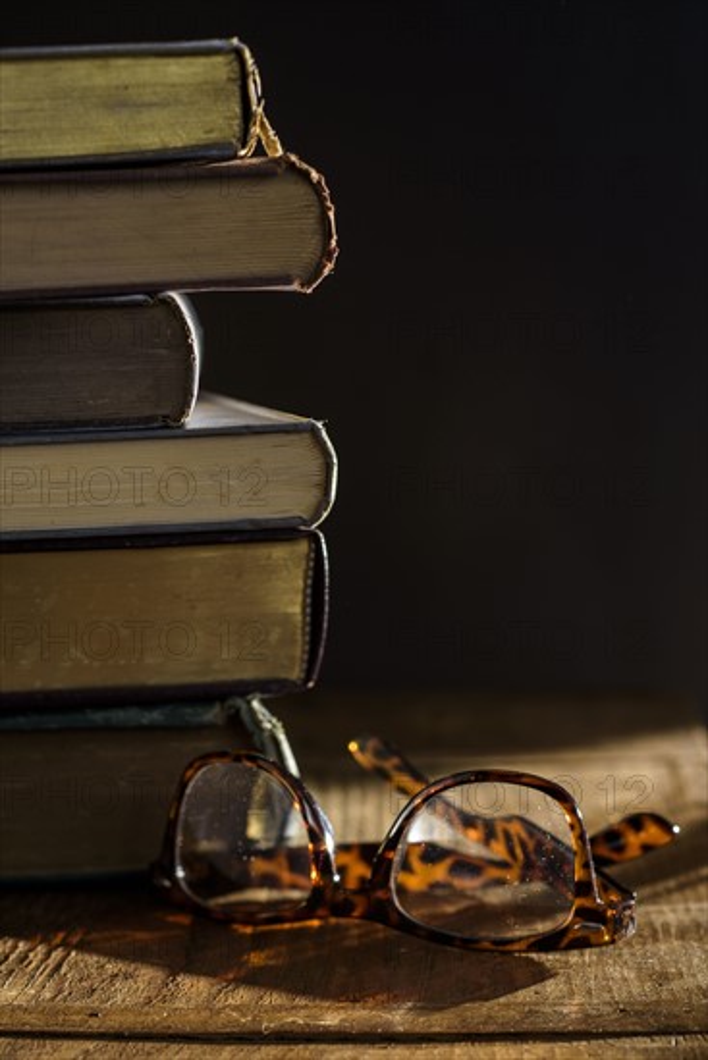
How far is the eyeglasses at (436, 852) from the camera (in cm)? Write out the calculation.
Edge pixels: (178, 783), (675, 839)
Actual size: about 14.4 cm
Apparent size = sqrt((675 - 178)^2 + (839 - 783)^2) = 500 px
Focal length: about 2770 px
Depth = focal length * actual size / apparent size = 2770 * 14.4 / 500 = 79.8 cm
